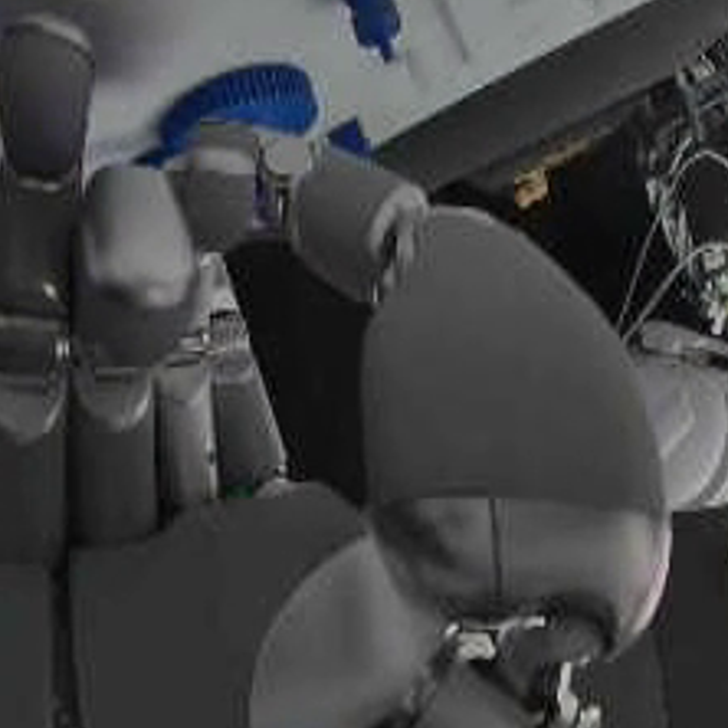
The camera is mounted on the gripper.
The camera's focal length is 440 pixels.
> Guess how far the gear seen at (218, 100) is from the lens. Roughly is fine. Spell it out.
One hundred nineteen millimetres.
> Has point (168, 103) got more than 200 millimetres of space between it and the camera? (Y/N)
N.
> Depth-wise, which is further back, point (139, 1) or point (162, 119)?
Point (162, 119).
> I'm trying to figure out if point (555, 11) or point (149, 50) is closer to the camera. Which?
Point (149, 50).
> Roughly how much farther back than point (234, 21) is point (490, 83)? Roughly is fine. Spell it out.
One hundred fifty-four millimetres.
